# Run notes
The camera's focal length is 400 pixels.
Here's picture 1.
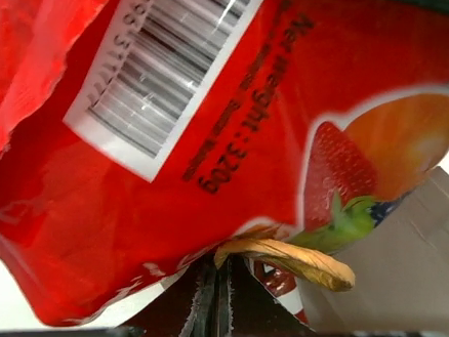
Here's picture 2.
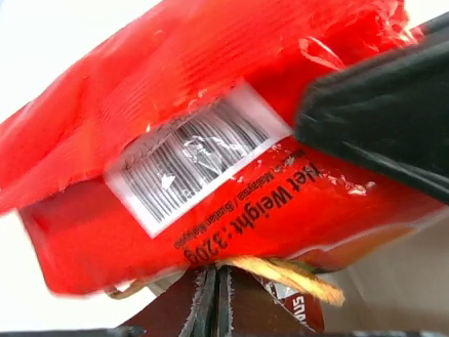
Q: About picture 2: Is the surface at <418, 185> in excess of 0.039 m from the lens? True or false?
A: true
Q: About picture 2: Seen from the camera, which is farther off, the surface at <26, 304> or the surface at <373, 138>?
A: Between the surface at <373, 138> and the surface at <26, 304>, the one that lies farther from the camera is the surface at <26, 304>.
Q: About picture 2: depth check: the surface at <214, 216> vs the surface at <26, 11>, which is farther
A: Comparing the surface at <214, 216> with the surface at <26, 11>, the object at greater depth is the surface at <26, 11>.
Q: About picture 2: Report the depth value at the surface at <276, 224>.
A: The surface at <276, 224> appears at a camera distance of 0.099 m.
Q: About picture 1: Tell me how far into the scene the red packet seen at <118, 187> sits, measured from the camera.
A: The distance from the camera to the red packet seen at <118, 187> is 0.089 m.
